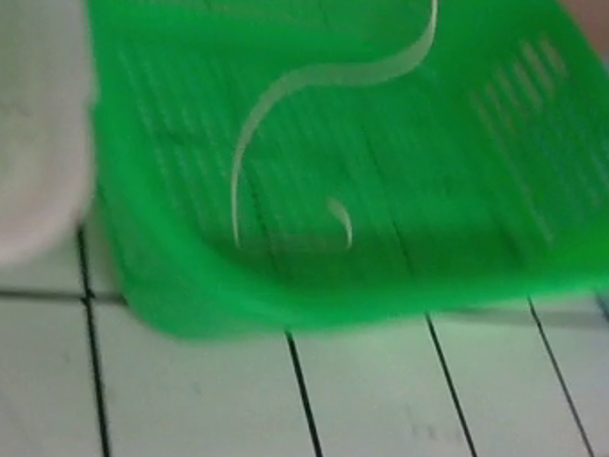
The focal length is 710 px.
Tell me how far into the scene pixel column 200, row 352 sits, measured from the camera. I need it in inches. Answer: 12.3
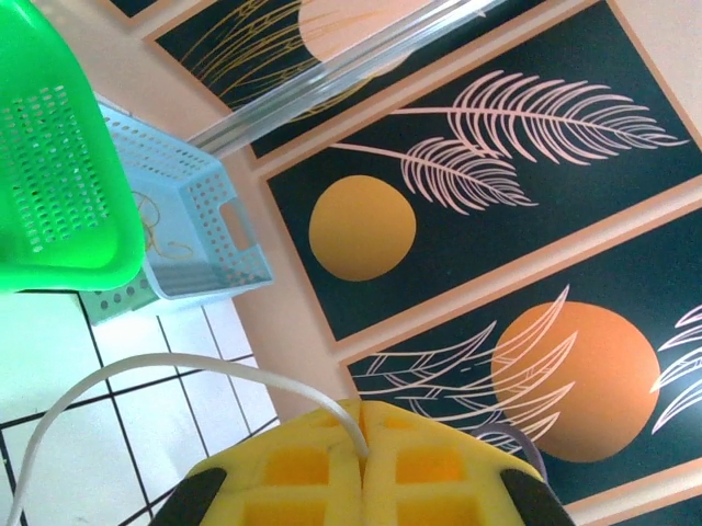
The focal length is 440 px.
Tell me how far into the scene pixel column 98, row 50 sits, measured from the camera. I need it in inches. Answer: 20.4
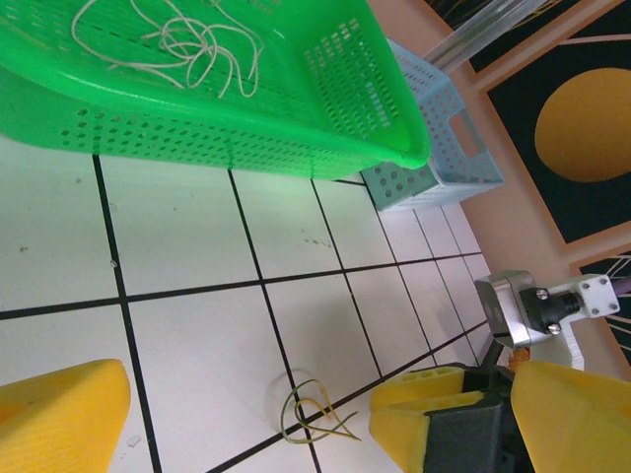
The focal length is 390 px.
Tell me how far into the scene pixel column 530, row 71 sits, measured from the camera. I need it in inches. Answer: 26.4
